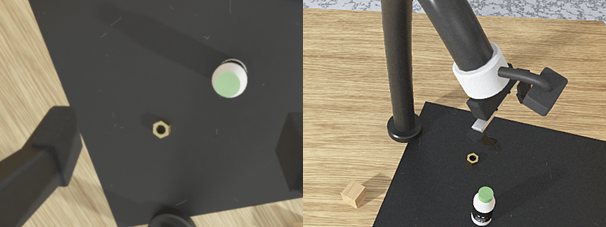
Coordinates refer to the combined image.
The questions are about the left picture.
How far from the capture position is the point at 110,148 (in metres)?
0.524

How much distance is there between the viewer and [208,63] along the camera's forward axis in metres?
0.429

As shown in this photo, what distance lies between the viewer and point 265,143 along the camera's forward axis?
0.433m

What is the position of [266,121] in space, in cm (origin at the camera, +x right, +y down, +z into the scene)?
(17.5, 1.3, 42.4)

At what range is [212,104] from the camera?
0.444 meters

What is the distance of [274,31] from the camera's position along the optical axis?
1.269 ft

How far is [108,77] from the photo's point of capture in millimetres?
488

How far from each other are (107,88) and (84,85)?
45 millimetres

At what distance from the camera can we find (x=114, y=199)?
550mm

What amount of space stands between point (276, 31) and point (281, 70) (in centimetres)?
5.6

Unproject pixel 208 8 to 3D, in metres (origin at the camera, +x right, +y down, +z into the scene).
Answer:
(0.083, -0.156, 0.407)

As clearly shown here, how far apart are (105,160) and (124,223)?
127 mm

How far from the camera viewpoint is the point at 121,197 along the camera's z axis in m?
0.544
